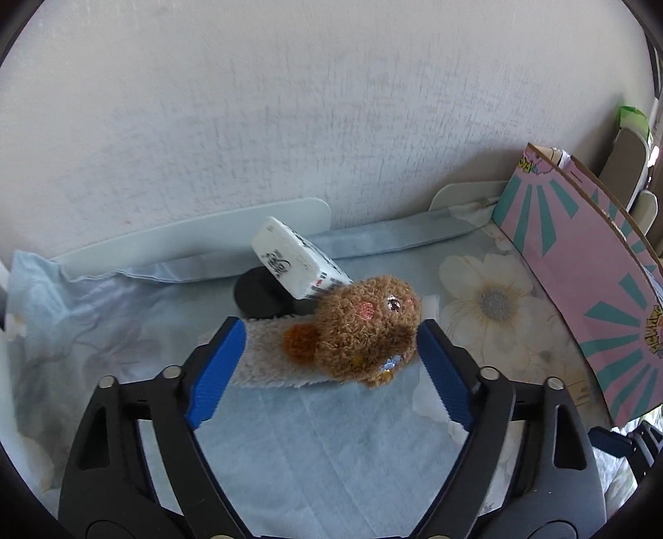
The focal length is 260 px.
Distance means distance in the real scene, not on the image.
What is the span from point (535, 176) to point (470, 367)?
22.5 centimetres

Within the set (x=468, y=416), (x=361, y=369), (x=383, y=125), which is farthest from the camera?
(x=383, y=125)

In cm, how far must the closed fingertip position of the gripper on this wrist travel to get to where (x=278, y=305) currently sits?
3.2

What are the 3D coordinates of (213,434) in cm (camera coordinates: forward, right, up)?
(11.0, -6.8, -10.2)

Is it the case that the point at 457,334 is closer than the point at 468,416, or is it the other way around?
the point at 468,416

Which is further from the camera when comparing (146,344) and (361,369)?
(146,344)

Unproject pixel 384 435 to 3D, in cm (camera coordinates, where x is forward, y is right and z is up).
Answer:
(12.0, 3.1, -10.3)

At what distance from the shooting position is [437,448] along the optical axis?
11.3 cm

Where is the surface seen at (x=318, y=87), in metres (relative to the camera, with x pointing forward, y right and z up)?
(0.136, -0.008, 0.107)

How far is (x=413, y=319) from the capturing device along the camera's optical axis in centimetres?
12.3

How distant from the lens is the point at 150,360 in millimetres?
131

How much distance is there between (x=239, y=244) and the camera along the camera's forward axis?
0.192m

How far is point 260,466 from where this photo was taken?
0.102m

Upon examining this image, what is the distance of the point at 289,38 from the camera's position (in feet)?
0.348

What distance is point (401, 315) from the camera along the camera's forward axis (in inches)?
4.75

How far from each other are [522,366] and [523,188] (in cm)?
17.5

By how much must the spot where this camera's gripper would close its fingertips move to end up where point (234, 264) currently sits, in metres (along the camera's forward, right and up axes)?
(0.047, -0.070, 0.030)

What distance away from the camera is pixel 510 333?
0.166 meters

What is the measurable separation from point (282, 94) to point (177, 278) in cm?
14.3

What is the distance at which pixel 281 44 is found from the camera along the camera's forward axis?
10.8 cm

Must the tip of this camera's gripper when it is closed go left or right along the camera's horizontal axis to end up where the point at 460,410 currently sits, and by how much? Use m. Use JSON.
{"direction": "right", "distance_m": 0.042}

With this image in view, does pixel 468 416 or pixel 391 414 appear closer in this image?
pixel 468 416

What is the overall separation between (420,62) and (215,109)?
0.142 metres

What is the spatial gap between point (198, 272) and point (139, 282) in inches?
2.04

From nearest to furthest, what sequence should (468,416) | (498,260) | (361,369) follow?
(468,416)
(361,369)
(498,260)

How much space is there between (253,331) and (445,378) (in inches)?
3.82

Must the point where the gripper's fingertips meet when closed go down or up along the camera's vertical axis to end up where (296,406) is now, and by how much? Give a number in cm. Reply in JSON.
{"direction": "down", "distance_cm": 5.1}
